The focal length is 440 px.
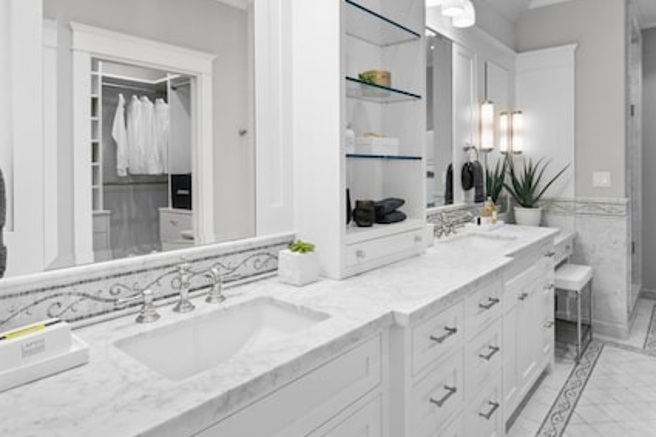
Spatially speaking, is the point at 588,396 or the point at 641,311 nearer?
the point at 588,396

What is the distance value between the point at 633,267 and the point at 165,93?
4.25 metres

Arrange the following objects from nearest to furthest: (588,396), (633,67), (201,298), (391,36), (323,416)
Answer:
(323,416) → (201,298) → (391,36) → (588,396) → (633,67)

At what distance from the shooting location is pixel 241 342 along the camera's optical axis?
1348 mm

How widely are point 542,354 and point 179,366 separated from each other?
212 cm

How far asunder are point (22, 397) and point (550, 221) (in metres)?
3.59

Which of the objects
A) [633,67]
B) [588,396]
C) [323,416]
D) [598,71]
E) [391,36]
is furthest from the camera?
[633,67]

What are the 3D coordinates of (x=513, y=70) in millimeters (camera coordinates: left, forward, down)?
(-1548, 3484, -1241)

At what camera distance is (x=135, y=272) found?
1.26 metres

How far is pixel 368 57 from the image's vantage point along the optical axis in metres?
1.95

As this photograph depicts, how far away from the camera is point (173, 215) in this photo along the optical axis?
1368 millimetres

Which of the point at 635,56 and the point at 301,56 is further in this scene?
the point at 635,56

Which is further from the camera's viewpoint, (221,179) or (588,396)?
(588,396)

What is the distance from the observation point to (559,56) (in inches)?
130

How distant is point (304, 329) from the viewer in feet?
3.99

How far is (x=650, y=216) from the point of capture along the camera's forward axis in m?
4.09

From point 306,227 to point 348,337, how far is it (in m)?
0.62

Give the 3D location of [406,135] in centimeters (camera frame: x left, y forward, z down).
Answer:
(-37, 198, -39)

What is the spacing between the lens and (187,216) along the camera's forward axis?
1.39 metres

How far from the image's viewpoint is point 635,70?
375 centimetres

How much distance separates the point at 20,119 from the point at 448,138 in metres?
2.27

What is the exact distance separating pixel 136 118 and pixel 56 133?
0.22 meters

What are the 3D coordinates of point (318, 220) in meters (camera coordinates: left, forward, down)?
(0.03, 1.61, 0.00)
